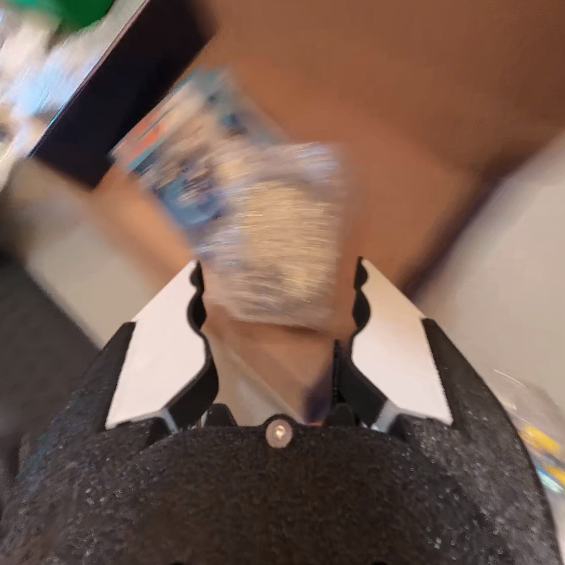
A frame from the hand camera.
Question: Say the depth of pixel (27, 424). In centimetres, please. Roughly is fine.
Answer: approx. 22 centimetres

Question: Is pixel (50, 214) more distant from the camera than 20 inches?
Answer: no

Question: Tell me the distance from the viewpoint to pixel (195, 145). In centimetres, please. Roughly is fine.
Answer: approx. 23 centimetres

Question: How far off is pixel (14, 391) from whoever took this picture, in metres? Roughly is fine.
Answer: approx. 0.23 metres

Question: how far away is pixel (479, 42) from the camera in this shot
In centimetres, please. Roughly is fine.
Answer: approx. 20 centimetres

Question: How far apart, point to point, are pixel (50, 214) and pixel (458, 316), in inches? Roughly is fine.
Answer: approx. 17 inches

